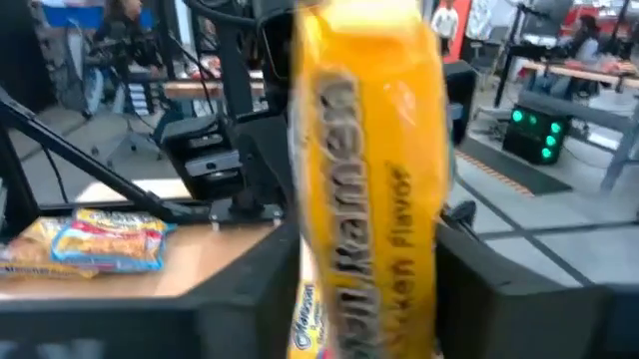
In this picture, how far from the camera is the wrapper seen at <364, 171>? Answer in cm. 7.8 cm.
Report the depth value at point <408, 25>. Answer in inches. 3.0 in.
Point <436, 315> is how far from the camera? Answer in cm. 8.1 cm.
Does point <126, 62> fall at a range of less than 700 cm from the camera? Yes.
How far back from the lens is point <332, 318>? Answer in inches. 3.4 in.
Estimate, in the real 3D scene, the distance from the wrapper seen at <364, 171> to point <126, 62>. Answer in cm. 334.7 cm.
